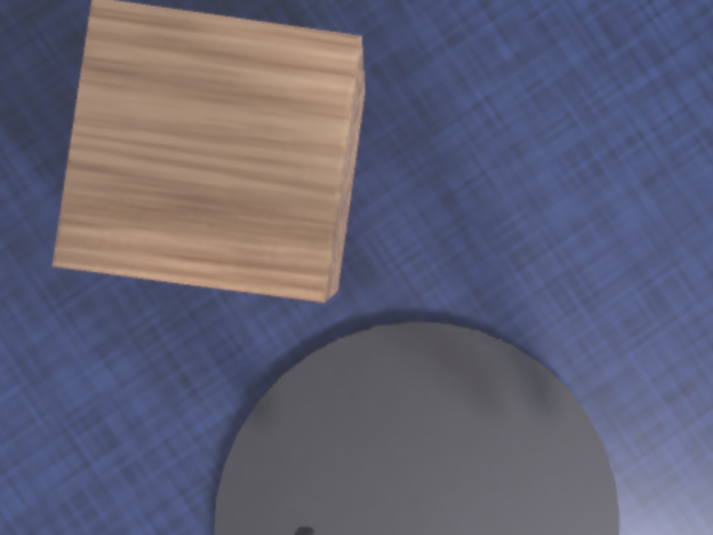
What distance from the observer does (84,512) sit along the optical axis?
0.18 m

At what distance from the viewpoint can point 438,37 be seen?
0.18 metres

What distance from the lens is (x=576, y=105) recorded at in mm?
178

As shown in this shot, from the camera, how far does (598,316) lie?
179 millimetres

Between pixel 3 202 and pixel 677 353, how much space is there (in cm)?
16.1

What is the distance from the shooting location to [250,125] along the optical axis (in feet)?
0.44

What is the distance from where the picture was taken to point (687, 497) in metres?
0.18

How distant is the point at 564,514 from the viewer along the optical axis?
176 millimetres

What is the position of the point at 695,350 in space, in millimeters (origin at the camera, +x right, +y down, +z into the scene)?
(80, 20, 179)

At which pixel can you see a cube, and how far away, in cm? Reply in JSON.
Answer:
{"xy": [212, 151], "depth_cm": 13.3}

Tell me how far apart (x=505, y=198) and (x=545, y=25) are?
42 mm

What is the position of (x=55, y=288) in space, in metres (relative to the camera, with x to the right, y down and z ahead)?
(-0.069, 0.005, 0.182)

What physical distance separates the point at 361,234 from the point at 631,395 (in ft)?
0.24

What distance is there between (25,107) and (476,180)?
0.11m

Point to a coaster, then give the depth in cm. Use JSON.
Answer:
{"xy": [420, 474], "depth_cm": 17.7}

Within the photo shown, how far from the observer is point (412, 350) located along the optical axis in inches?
6.94
